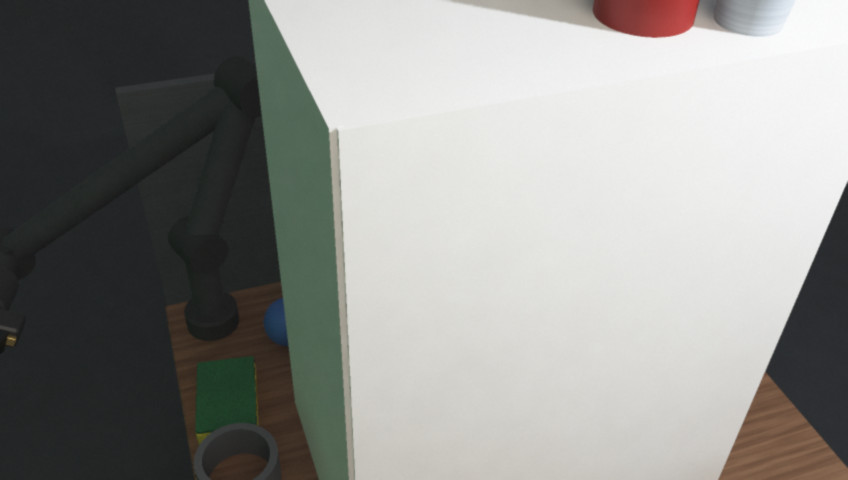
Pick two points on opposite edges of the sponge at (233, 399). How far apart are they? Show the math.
Physical span ~ 7.4 cm
Endpoints: (196, 401), (257, 399)
Apparent span = sqrt((257 - 196)**2 + (401 - 399)**2) = 61 px
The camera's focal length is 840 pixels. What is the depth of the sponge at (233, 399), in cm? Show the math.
Depth = focal length * physical span / apparent span = 840 * 7.4 / 61 = 101.9 cm
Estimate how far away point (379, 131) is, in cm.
51.6
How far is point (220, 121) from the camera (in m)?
1.005
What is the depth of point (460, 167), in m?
0.557
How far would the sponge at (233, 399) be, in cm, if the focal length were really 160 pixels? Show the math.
Depth = focal length * physical span / apparent span = 160 * 7.4 / 61 = 19.4 cm
